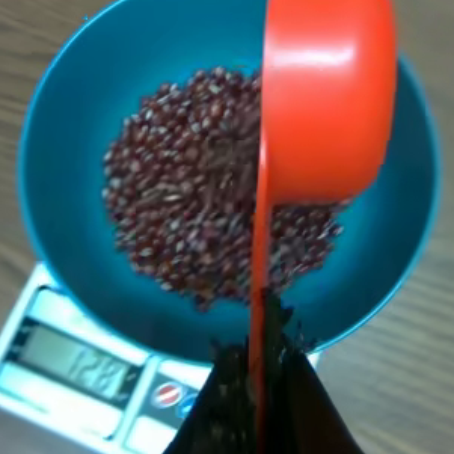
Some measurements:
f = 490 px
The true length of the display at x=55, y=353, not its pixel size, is 5.2 centimetres.
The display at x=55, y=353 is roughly 2.0 centimetres across.
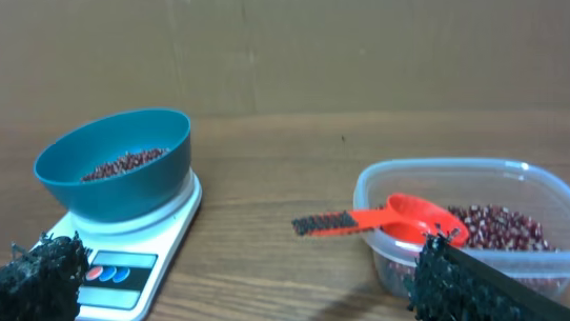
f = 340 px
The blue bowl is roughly 13.6 centimetres across.
